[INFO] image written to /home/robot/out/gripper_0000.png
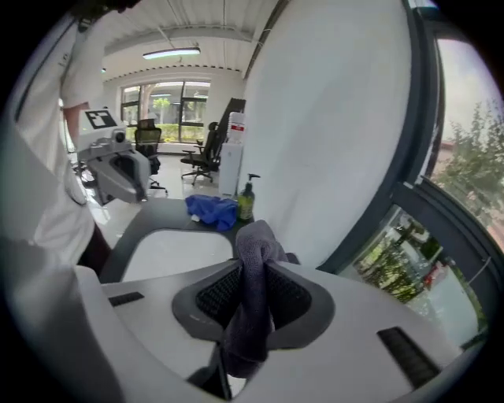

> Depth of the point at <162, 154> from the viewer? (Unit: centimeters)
339.9 cm
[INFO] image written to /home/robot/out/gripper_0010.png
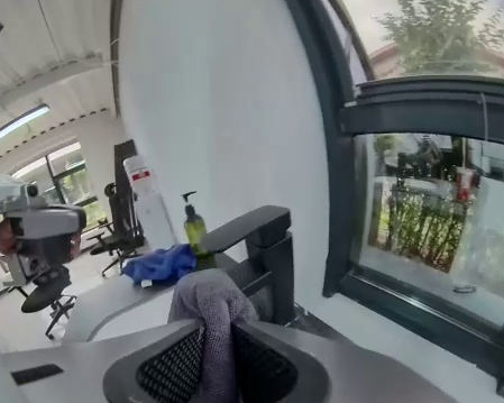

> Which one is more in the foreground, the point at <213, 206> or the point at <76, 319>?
the point at <76, 319>
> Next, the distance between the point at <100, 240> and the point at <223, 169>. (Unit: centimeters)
206.0 cm
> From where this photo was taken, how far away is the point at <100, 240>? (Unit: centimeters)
151.6 cm
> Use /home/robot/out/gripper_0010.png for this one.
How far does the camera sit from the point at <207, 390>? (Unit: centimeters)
6.4 cm
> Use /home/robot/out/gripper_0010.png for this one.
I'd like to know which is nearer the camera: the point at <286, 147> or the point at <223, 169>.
the point at <286, 147>
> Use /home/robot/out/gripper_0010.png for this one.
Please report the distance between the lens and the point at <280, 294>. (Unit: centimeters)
19.3 cm
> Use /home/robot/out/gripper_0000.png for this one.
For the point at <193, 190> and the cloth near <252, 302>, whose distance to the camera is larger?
the point at <193, 190>
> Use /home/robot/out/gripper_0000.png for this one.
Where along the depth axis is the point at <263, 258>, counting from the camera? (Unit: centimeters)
10.2 cm
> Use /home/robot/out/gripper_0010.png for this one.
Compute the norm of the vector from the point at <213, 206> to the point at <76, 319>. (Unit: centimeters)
59.8 cm
